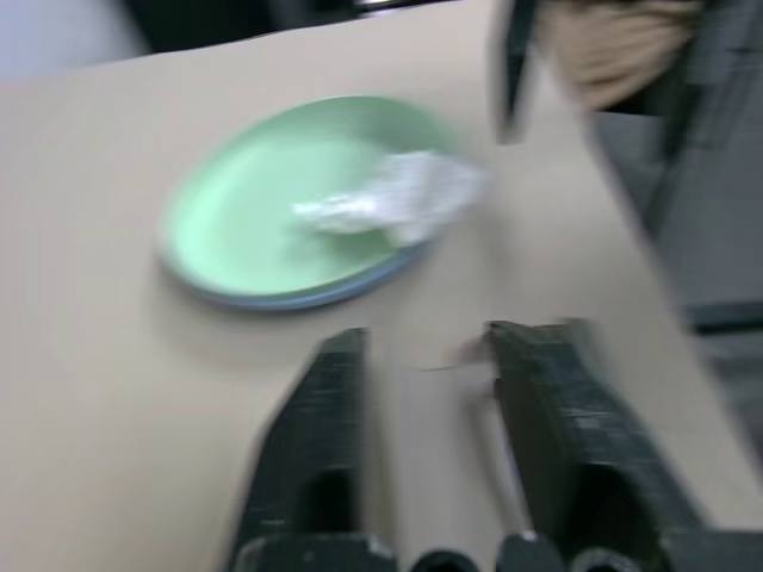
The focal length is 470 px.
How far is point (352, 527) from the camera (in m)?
0.063
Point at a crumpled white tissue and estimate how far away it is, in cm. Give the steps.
Position in the image: (401, 200)
Edge pixels: (341, 233), (471, 163)
Size in pixels = sqrt((471 - 341)^2 + (233 - 163)^2) = 148 px
Real size: about 7.9 cm
Depth = focal length * real size / size in pixels = 470 * 7.9 / 148 = 25.1 cm
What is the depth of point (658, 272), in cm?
25.4
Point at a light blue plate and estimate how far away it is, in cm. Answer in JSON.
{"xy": [357, 280], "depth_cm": 25.3}
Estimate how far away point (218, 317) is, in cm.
27.8
